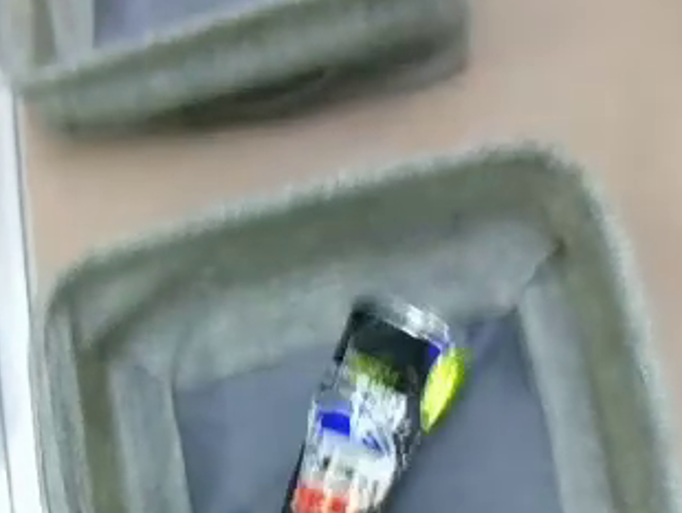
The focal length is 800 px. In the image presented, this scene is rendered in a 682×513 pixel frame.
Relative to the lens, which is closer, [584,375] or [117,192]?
[584,375]

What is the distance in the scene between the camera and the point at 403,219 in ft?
1.08

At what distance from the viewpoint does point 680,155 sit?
38.2 centimetres

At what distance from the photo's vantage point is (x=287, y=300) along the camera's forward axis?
358 mm

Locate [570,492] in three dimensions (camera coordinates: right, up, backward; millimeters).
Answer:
(102, -98, -328)

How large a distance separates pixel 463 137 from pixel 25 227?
330mm

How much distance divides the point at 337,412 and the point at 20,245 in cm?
34.2

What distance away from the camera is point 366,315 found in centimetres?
31.5

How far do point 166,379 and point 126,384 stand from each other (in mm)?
18

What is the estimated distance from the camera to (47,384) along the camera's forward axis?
286 mm

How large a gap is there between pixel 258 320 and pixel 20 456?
253 mm

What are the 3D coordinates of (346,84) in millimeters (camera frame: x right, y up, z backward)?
(4, 85, -393)

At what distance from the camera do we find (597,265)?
295mm

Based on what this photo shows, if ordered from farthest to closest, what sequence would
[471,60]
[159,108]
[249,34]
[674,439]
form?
[471,60]
[159,108]
[249,34]
[674,439]

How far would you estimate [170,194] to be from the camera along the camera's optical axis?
1.283 ft

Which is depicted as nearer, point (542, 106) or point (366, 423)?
point (366, 423)

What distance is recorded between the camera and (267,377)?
1.166ft

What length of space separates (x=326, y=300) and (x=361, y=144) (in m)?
0.08

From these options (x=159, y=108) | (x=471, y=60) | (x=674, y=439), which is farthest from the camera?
(x=471, y=60)

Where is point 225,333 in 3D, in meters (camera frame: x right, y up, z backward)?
(-0.052, -0.035, -0.358)

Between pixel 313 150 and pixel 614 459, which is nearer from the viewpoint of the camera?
pixel 614 459

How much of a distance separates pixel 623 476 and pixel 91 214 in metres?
0.28

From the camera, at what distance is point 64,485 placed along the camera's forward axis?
27.6 centimetres
